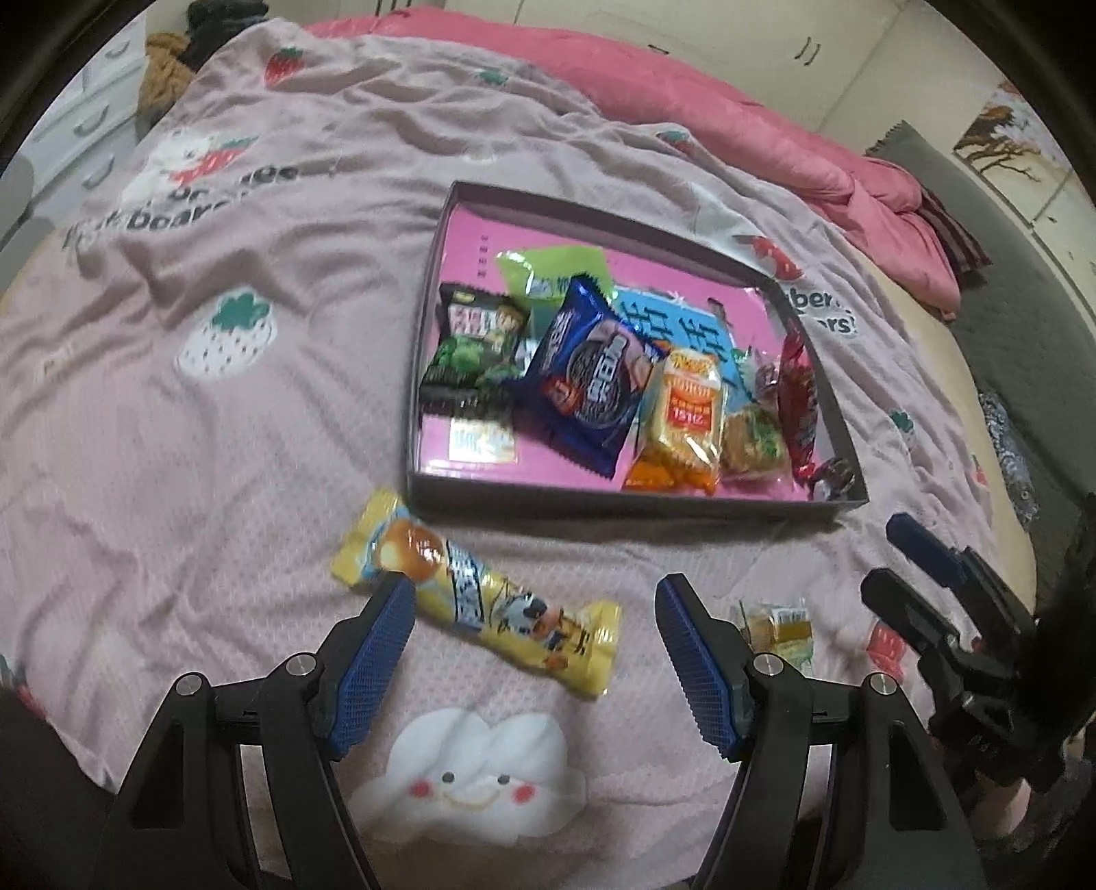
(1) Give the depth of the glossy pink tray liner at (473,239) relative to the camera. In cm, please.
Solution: 25.4 cm
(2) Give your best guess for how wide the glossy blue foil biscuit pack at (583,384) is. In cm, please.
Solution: 5.5 cm
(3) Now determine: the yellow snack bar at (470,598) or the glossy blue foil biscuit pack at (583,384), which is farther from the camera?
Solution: the glossy blue foil biscuit pack
